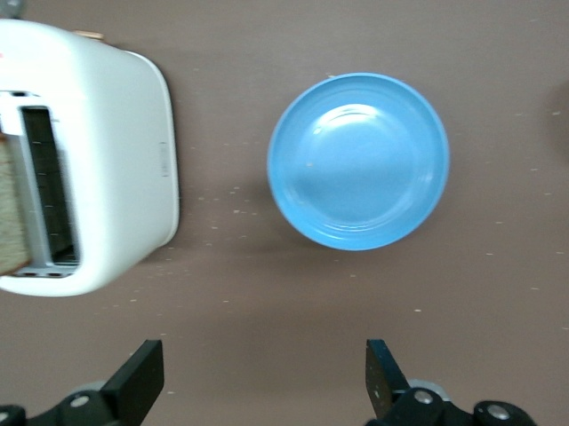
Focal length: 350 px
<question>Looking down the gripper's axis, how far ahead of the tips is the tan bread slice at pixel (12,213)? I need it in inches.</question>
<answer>That'd be 4.5 in.</answer>
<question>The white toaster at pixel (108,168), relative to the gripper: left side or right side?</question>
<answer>Confirmed: left.</answer>
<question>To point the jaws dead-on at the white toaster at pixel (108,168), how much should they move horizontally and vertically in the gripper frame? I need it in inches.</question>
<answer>The alignment correction needed for the white toaster at pixel (108,168) in the gripper's own frame is 5.3 in left and 3.6 in up.</answer>
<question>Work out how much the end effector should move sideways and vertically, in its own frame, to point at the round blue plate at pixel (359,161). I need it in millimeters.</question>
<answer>It's 93 mm right and 106 mm up.</answer>
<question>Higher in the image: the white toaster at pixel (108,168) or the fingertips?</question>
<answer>In the image, the white toaster at pixel (108,168) appears higher than the fingertips.</answer>
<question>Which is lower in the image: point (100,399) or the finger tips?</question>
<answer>In the image, point (100,399) appears lower than the finger tips.</answer>
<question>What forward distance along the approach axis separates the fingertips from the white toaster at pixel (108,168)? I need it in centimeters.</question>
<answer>Around 12.2 cm to go.</answer>
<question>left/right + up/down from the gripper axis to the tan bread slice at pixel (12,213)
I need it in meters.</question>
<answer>The gripper should go 0.211 m left and 0.055 m up.</answer>
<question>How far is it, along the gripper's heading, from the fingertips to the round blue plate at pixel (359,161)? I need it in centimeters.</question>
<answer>Around 24.6 cm forward.</answer>
